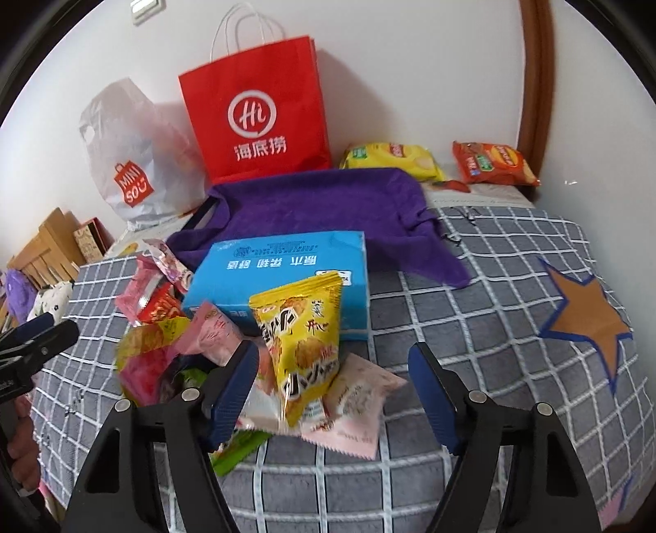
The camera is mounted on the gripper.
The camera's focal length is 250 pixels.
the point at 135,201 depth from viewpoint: 377 millimetres.
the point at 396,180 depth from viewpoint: 366 millimetres.
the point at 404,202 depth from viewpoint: 324 millimetres.
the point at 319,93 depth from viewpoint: 309 millimetres.
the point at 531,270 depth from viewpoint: 234 millimetres.
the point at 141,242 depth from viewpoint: 389 millimetres.
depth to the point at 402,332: 210 millimetres.
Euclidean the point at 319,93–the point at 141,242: 423 millimetres.
